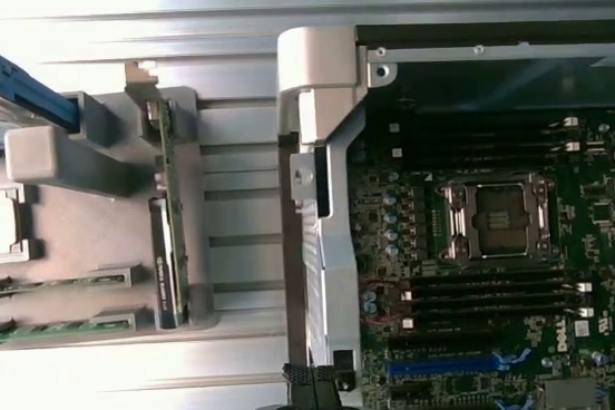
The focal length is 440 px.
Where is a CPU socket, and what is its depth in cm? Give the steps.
Position in the image: (497, 215)
Edges: (448, 221), (547, 216)
Size in pixels = √((547 - 448)² + (221 - 216)²) = 99 px
Actual size ≈ 8.5 cm
Depth = focal length · actual size / size in pixels = 440 · 8.5 / 99 = 37.8 cm
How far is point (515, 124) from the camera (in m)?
0.368
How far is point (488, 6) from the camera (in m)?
0.394
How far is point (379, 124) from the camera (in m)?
0.365
